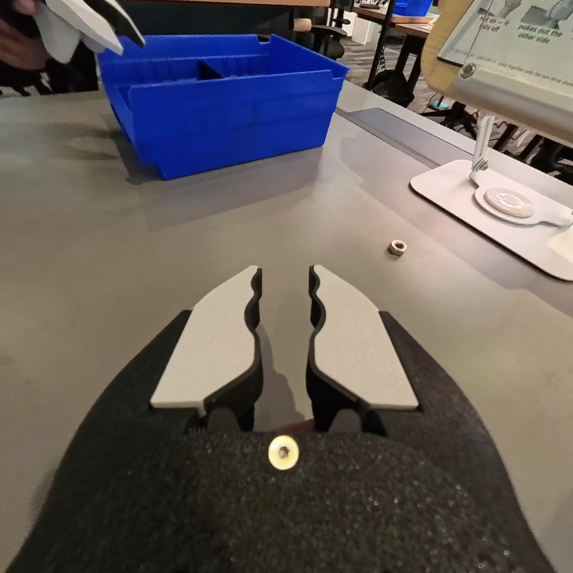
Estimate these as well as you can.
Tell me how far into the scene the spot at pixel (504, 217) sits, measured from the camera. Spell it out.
Three hundred nine millimetres.
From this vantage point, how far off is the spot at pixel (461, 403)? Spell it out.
Sixty-three millimetres.
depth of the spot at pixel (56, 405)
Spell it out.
One hundred fifty-eight millimetres.
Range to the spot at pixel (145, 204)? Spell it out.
Two hundred eighty-five millimetres.
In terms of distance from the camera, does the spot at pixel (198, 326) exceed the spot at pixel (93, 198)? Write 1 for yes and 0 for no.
0
